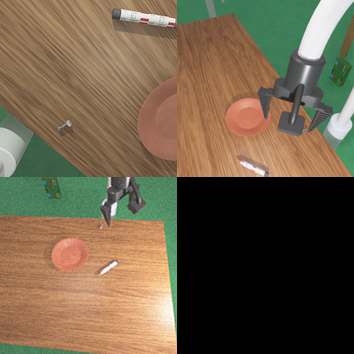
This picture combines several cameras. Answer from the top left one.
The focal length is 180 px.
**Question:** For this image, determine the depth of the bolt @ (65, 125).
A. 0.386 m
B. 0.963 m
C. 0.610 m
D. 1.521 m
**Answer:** A.

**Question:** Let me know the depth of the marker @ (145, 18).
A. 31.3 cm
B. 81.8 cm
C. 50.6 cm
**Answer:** A.

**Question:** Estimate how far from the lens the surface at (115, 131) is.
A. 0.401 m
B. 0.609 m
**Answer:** A.

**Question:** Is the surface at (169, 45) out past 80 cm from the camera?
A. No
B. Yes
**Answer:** A.

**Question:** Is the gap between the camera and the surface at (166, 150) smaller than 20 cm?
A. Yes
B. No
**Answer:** B.

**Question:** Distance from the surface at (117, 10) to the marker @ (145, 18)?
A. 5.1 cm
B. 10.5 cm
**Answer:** A.

